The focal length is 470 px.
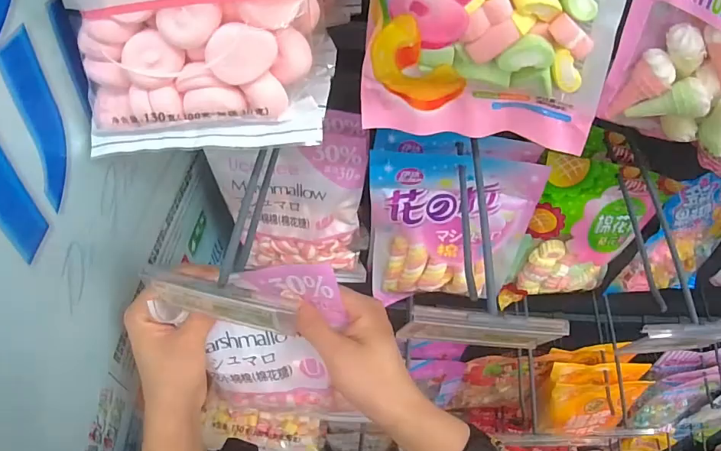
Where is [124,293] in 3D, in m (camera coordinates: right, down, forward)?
(-0.183, 0.053, 0.332)

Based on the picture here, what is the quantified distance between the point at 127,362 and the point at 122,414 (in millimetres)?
45

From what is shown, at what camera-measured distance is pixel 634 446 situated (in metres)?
0.780

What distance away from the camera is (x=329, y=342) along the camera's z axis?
12.13 inches

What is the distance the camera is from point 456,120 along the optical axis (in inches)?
11.36

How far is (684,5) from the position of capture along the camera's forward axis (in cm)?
21.4

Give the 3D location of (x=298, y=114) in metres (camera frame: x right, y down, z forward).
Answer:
(-0.034, -0.063, 0.259)

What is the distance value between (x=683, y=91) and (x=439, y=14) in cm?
17.9

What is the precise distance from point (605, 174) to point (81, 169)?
1.430ft

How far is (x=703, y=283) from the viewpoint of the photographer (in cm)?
58.0

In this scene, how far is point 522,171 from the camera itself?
1.280 ft

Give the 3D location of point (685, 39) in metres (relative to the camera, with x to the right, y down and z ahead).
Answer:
(0.208, -0.117, 0.230)

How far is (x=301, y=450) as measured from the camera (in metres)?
0.447

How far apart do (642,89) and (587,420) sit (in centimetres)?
51.2

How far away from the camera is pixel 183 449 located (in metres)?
0.313

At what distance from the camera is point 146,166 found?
0.352 m

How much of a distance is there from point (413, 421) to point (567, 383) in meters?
0.365
